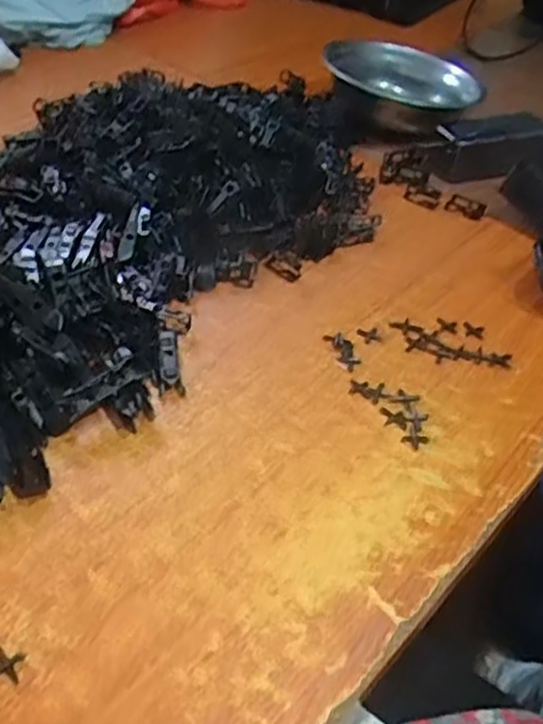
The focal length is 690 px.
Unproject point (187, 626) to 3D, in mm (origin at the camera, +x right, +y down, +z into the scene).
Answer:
(-49, 152, 398)

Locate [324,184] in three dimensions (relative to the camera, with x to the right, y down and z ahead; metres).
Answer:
(0.058, -0.194, 0.749)

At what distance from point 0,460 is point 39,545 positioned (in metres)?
0.062

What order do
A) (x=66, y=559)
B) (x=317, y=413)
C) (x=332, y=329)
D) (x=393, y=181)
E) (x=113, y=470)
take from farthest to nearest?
(x=393, y=181) → (x=332, y=329) → (x=317, y=413) → (x=113, y=470) → (x=66, y=559)

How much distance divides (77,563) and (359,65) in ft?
2.757

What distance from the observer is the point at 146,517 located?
0.447m

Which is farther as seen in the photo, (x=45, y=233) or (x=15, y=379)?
(x=45, y=233)

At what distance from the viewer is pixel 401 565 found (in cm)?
43.6

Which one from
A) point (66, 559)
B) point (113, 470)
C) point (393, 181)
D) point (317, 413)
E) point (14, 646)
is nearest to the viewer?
point (14, 646)

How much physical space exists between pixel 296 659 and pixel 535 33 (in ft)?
4.903

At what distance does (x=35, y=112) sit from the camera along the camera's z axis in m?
0.817

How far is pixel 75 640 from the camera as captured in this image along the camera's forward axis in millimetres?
387

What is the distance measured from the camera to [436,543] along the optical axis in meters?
0.447

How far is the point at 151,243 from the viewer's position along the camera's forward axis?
2.055 ft

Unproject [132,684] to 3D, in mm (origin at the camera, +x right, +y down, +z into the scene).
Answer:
(-75, 172, 371)

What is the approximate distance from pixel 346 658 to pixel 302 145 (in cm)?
55.9

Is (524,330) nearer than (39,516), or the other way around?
(39,516)

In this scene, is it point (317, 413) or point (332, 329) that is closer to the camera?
point (317, 413)

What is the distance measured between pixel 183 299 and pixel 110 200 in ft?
0.476

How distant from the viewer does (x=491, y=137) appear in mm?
779

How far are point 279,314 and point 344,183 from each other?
0.236 m

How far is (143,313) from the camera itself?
21.78 inches

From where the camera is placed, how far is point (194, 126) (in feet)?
2.334
